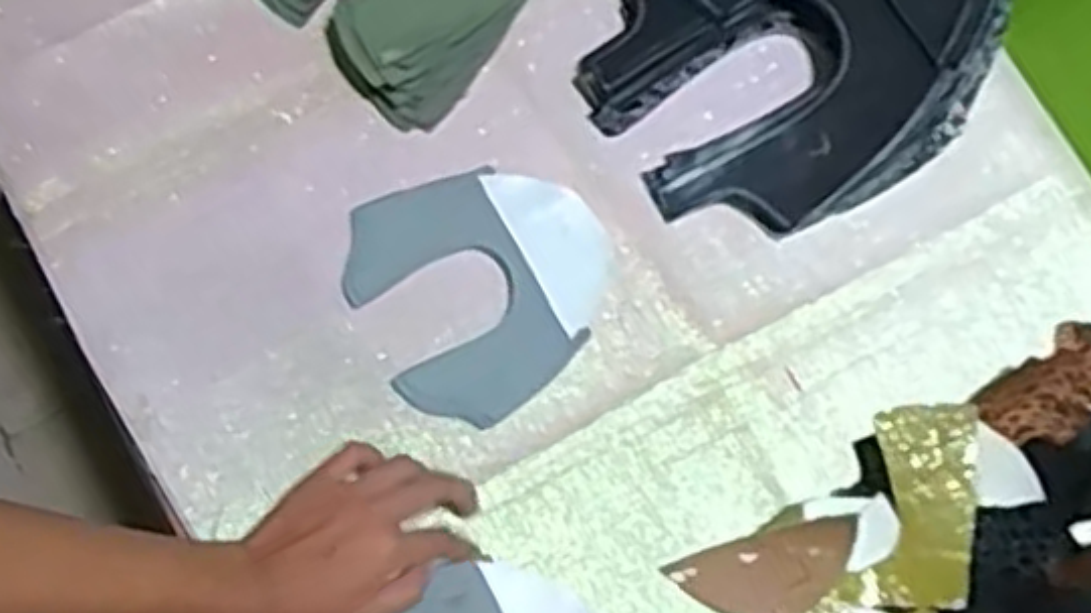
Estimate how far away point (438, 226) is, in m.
0.72
